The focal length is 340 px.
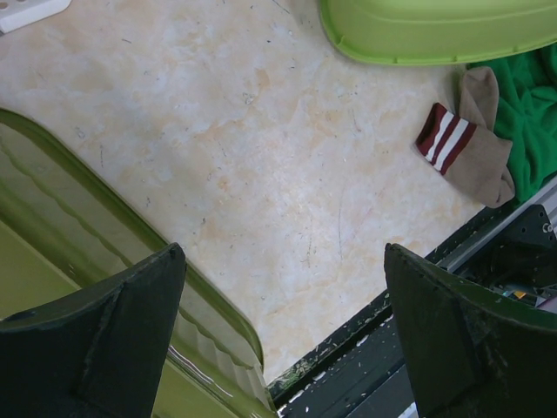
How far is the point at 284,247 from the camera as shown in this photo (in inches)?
14.16

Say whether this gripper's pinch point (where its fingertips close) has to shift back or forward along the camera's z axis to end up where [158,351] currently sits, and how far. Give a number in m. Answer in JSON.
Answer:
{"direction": "back", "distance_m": 0.030}

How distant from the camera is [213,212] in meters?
0.333

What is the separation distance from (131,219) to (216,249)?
83 millimetres

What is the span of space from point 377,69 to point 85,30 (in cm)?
29.1

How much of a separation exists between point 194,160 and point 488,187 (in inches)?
13.64

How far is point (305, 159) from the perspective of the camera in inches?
14.20

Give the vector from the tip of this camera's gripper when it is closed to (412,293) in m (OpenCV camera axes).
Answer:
(0.043, 0.009, -0.034)

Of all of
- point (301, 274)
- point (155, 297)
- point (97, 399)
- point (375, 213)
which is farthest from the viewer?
point (375, 213)

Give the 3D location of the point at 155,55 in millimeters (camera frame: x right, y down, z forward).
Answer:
(-116, -140, 307)

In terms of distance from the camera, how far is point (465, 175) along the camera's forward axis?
41.6 cm

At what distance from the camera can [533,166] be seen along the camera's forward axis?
1.464 ft

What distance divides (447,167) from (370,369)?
0.262 metres

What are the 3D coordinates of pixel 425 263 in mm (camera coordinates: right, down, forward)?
(49, 18, 116)

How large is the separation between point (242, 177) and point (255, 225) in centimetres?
5.1

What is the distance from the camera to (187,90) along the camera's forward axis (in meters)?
0.318

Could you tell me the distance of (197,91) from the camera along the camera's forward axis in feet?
1.052

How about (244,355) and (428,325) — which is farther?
(244,355)

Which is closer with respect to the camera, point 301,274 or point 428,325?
point 428,325

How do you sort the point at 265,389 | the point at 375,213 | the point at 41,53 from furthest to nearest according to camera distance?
the point at 375,213
the point at 41,53
the point at 265,389

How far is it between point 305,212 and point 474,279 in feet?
0.828

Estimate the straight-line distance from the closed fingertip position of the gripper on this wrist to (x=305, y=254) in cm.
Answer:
22.2

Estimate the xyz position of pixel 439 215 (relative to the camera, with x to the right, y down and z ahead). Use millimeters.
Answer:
(196, 7, 423)

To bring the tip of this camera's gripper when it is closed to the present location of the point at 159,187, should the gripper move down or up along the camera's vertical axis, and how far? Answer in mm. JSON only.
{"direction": "up", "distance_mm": 39}

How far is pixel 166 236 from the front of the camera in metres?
0.320

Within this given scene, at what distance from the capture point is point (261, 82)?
0.340m

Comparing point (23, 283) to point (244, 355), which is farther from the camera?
point (244, 355)
